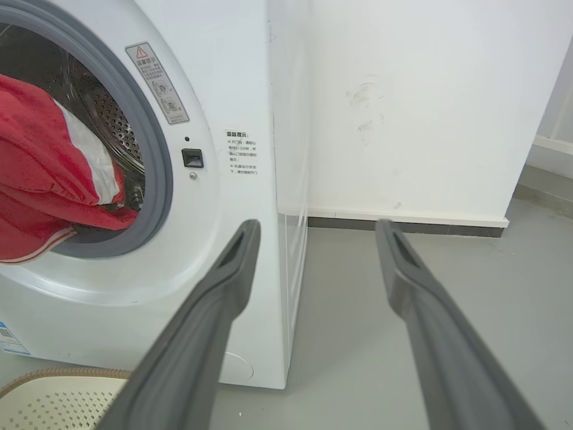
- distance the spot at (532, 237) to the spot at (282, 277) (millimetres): 1033
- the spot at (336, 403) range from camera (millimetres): 563
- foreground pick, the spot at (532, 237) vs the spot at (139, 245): spot at (139, 245)
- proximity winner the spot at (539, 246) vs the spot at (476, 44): spot at (476, 44)
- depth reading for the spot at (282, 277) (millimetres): 422
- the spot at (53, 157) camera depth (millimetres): 314
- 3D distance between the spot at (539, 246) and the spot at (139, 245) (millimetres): 1179
